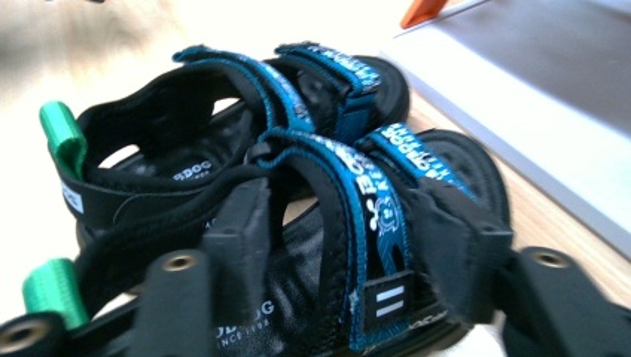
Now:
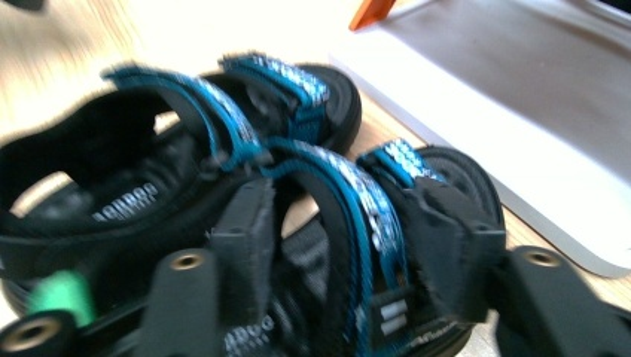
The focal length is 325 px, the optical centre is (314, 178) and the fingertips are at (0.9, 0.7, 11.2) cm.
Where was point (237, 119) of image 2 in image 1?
[293, 99]
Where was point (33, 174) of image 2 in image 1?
[114, 143]
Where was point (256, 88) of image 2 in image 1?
[310, 74]
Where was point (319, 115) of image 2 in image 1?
[368, 103]
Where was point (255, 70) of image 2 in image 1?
[309, 57]
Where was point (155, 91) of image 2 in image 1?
[218, 67]
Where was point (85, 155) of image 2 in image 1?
[153, 130]
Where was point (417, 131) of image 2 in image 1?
[466, 126]
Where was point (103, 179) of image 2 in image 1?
[165, 154]
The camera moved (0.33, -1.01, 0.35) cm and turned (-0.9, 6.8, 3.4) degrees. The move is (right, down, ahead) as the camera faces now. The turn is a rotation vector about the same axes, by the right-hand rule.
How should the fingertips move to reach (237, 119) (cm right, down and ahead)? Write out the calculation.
In image 1: (293, 99)
Lens distortion: small
Corrected for the turn = (293, 99) rotated by (0.9, -6.8, -3.4) degrees = (249, 95)
Parallax in y = 95 − 119 = -24 px
Pixels from centre = 95 − 178 = -83 px
Depth = (focal length × move down − pixels from centre × move ahead) ÷ parallax = (325 × (-1.01) − (-83) × 0.35) ÷ (-24) = (-328.25 − (-29.05)) ÷ (-24) = -299.2 ÷ (-24) = 12.5 cm
Right of the camera = (x − centre x) × depth ÷ focal length = (237 − 314) × 12.5 ÷ 325 = -3.0 cm
Down from the camera = (y − centre y) × depth ÷ focal length = (119 − 178) × 12.5 ÷ 325 = -2.3 cm
From the fingertips = (right, down, depth) − fingertips = (-3.0, -2.3, 12.5) − (0.9, 0.7, 11.2) = (-3.9, -3.0, 1.3) cm
Would closing now pinch that exact spot? no
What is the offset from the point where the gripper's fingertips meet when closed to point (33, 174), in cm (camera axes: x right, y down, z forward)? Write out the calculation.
In image 1: (114, 143)
Lens distortion: small
Corrected for the turn = (114, 143) rotated by (0.9, -6.8, -3.4) degrees = (54, 149)
Parallax in y = 149 − 174 = -25 px
Pixels from centre = 149 − 178 = -29 px
Depth = (focal length × move down − pixels from centre × move ahead) ÷ parallax = (325 × (-1.01) − (-29) × 0.35) ÷ (-25) = (-328.25 − (-10.15)) ÷ (-25) = -318.1 ÷ (-25) = 12.7 cm
Right of the camera = (x − centre x) × depth ÷ focal length = (33 − 314) × 12.7 ÷ 325 = -11.0 cm
Down from the camera = (y − centre y) × depth ÷ focal length = (174 − 178) × 12.7 ÷ 325 = -0.2 cm
From the fingertips = (right, down, depth) − fingertips = (-11.0, -0.2, 12.7) − (0.9, 0.7, 11.2) = (-11.9, -0.9, 1.5) cm
Would closing now pinch that exact spot? no
